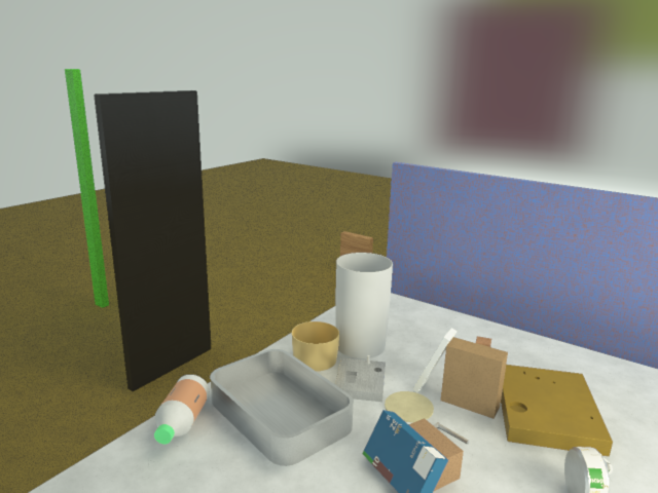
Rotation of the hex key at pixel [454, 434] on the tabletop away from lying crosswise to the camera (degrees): 46
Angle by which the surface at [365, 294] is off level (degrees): 90
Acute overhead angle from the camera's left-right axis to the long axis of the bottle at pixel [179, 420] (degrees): 83
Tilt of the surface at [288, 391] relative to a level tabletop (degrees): 0
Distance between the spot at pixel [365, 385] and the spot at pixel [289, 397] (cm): 15
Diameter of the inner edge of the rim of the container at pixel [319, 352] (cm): 10
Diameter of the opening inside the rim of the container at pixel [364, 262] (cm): 12
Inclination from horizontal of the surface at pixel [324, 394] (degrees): 90
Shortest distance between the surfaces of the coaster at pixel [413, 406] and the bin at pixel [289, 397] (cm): 8
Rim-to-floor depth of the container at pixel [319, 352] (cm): 6
